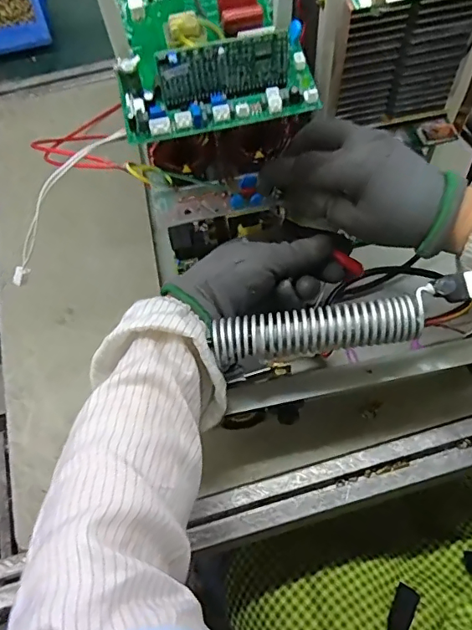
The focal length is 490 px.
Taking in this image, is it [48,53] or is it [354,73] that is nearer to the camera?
[354,73]

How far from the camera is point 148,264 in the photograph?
58.2 centimetres

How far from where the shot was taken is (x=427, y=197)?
1.177ft

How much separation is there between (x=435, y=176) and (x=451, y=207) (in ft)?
0.089

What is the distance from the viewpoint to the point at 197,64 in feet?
0.998

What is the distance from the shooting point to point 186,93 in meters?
0.317

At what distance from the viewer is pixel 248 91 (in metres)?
0.323

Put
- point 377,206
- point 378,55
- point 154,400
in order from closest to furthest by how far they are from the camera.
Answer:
point 154,400 < point 377,206 < point 378,55

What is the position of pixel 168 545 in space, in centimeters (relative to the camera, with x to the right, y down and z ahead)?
(-3.7, 12.7, 26.5)

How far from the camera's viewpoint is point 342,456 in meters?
0.437

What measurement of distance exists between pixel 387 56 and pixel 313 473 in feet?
1.141

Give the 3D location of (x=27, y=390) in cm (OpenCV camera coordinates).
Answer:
(-20.7, 7.5, 48.6)

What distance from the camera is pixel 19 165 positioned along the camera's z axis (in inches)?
25.39

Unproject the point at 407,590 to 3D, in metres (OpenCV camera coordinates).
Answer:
(0.183, 0.293, 0.509)

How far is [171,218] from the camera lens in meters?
0.401

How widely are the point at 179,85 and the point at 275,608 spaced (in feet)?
1.632

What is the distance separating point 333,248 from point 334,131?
0.092 meters

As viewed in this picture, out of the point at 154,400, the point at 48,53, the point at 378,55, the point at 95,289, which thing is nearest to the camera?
the point at 154,400

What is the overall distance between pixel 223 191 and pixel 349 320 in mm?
152

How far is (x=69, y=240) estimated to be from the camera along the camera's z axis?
56.9 cm

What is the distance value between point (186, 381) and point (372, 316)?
0.133 metres

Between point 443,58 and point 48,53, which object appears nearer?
point 443,58
